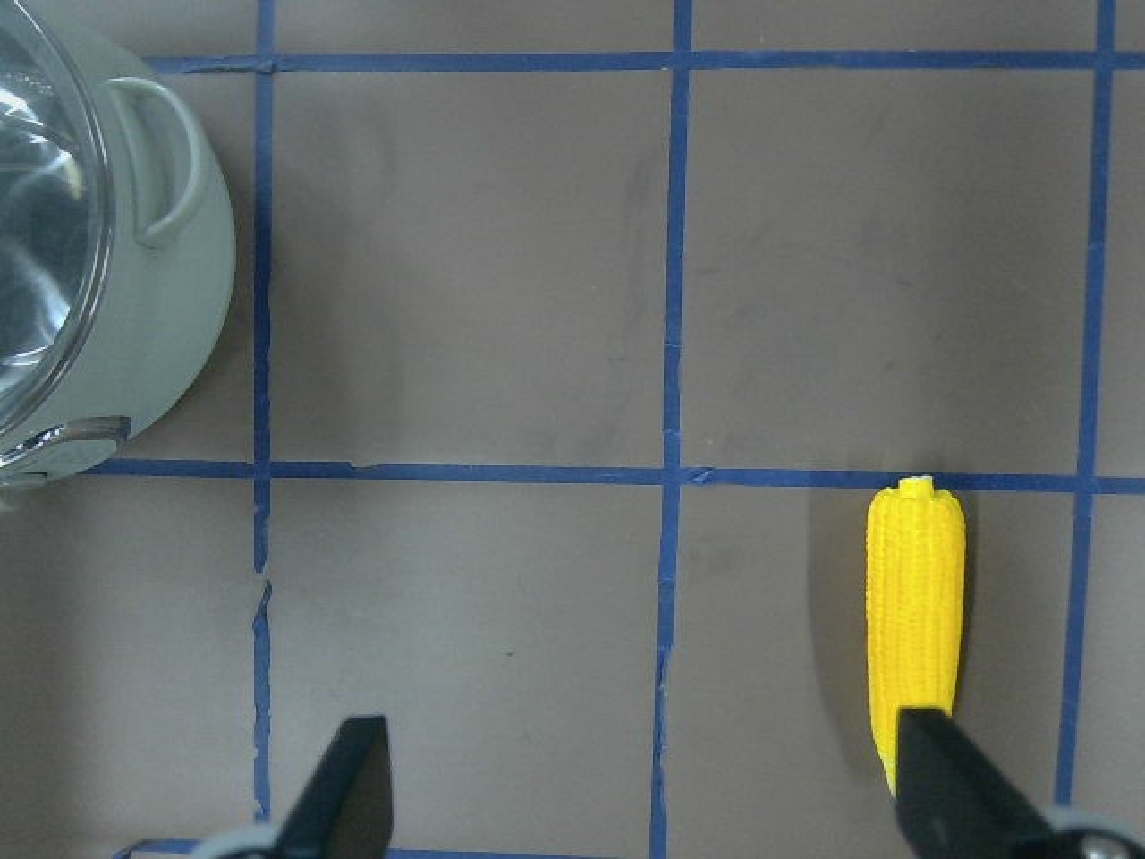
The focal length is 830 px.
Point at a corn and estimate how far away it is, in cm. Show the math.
Location: (916, 527)
Edges: (868, 634), (959, 634)
Apparent span = 959 - 868 = 91 px
Actual span ≈ 4.7 cm
Distance from the camera = focal length * actual span / apparent span = 830 * 4.7 / 91 = 42.9 cm
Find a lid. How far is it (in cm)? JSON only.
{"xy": [54, 165], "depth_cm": 42.7}
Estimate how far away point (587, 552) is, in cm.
49.2
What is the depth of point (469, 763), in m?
0.51
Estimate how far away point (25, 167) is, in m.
0.43
